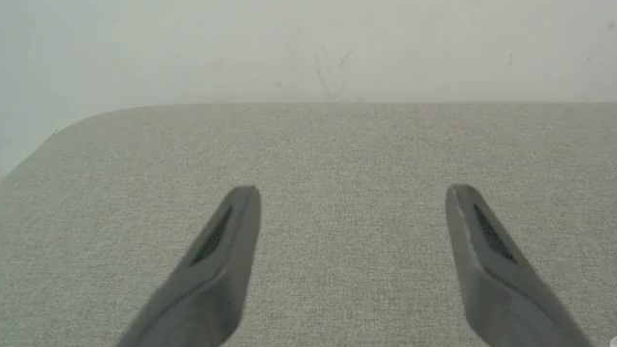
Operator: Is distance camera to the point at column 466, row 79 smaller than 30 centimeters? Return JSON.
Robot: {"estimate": false}
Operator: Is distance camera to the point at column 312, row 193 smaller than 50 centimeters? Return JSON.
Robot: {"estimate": true}
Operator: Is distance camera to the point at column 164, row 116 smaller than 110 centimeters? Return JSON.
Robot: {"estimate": true}
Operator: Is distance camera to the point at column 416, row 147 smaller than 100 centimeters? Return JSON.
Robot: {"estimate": true}
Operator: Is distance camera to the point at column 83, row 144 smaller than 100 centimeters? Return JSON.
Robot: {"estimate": true}
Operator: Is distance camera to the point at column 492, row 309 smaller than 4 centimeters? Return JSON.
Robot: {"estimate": false}
